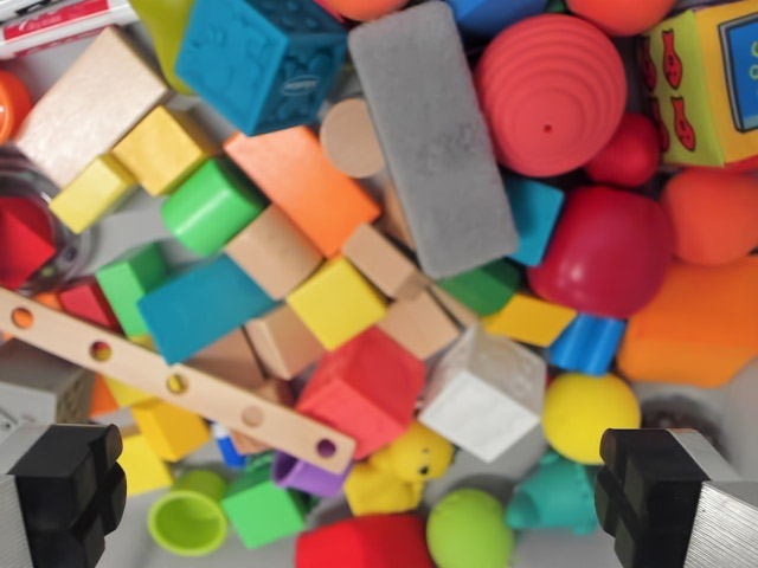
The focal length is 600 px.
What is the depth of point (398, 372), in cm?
37.7
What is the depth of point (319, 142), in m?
0.351
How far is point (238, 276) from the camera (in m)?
0.381
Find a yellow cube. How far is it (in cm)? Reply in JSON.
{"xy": [336, 301], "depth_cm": 36.1}
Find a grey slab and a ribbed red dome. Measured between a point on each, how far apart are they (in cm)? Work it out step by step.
Grey slab: pixel (432, 140), depth ≈ 29.8 cm
Ribbed red dome: pixel (550, 92), depth ≈ 29.1 cm
Offset in the image plane ≈ 6.0 cm
Depth offset = 29.8 − 29.1 = 0.7 cm
Total distance = √(offset in the image plane² + depth offset²) = √(6.0² + 0.7²) = 6.0 cm
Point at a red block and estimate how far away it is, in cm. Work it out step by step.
Location: (365, 388)
Edges: (334, 428), (402, 348)
Apparent span = √((402 − 334)² + (428 − 348)²) = 105 px
Physical span ≈ 6.6 cm
Distance from the camera = focal length × physical span ÷ apparent span = 600 × 6.6 ÷ 105 = 37.7 cm
